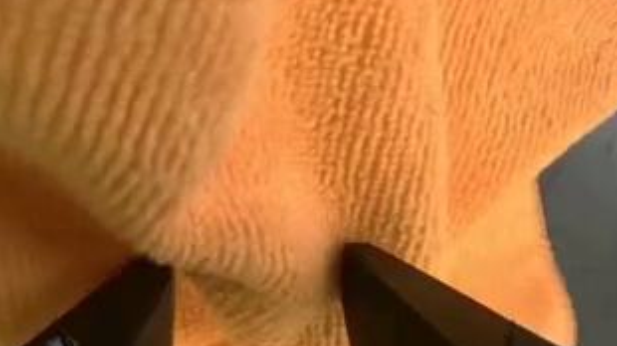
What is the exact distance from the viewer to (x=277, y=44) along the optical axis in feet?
0.330

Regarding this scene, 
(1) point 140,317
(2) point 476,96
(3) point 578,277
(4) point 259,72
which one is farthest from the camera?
(3) point 578,277

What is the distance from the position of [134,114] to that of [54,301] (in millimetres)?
37

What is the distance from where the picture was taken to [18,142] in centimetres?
8.7

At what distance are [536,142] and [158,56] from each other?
91mm

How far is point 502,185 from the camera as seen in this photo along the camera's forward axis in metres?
0.146

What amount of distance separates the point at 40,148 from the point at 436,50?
66 mm

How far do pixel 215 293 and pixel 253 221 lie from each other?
1.6 centimetres

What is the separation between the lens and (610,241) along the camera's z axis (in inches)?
8.56

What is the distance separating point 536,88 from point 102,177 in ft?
0.299

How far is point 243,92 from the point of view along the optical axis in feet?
0.308

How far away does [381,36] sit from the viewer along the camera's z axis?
0.104 metres

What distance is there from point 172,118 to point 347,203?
1.46 inches

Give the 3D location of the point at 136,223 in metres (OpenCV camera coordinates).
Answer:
(-0.026, 0.008, 0.095)

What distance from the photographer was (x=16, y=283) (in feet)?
0.327

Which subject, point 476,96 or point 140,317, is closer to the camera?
point 140,317

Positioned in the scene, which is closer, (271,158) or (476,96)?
(271,158)

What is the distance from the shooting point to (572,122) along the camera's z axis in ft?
0.485

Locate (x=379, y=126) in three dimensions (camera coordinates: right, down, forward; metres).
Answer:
(0.011, -0.008, 0.109)

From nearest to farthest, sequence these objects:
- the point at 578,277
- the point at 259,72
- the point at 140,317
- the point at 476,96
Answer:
1. the point at 140,317
2. the point at 259,72
3. the point at 476,96
4. the point at 578,277

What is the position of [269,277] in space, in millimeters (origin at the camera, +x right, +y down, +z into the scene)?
(-7, 17, 106)

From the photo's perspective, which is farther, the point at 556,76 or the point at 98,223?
the point at 556,76

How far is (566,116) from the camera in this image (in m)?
0.146
